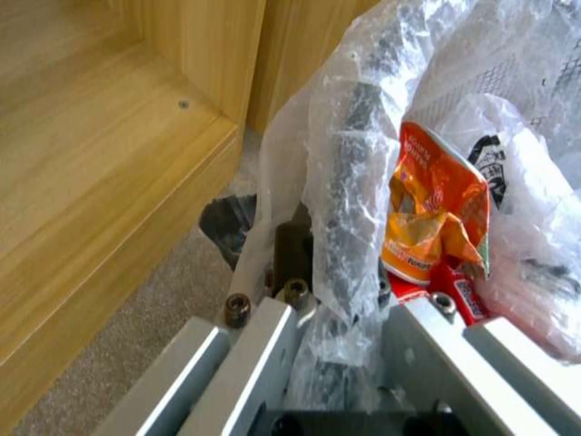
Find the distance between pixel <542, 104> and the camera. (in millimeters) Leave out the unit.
202
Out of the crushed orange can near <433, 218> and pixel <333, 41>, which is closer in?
crushed orange can near <433, 218>
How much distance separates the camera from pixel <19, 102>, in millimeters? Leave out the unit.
337
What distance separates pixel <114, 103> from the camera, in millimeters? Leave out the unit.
382
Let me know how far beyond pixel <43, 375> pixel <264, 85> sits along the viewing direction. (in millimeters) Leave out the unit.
167
